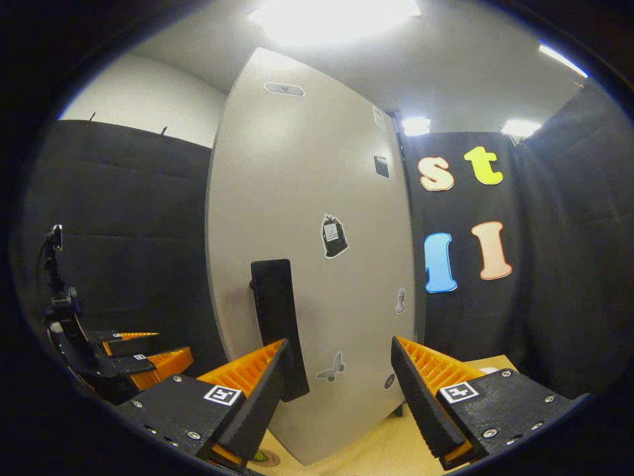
Question: What distance is the surface at column 321, row 293 from the camera at? Measure in centimeters. Answer in a sentence.
Answer: Relative to the camera, the surface at column 321, row 293 sits at a depth of 21.9 centimetres.

Question: Which is more close to camera, the surface at column 302, row 125 or the surface at column 347, row 188? Answer in a sentence.
Answer: The surface at column 302, row 125 and the surface at column 347, row 188 differ in depth, and the closer of them is the surface at column 302, row 125.

Question: How much deeper does the surface at column 331, row 108 sit in the image than the surface at column 319, row 201? Measure in centimeters. Answer in a sentence.
Answer: The depth offset of the surface at column 331, row 108 relative to the surface at column 319, row 201 is 3.7 centimetres.

Question: distance from camera to the surface at column 298, row 183? Measure in centimeters. Answer in a sentence.
Answer: From the look of it, the surface at column 298, row 183 is 21.8 centimetres from the camera.

Question: At what distance from the camera does the surface at column 389, row 278 appear? Measure in centimeters. Answer in a sentence.
Answer: The surface at column 389, row 278 appears at a camera distance of 31.2 centimetres.

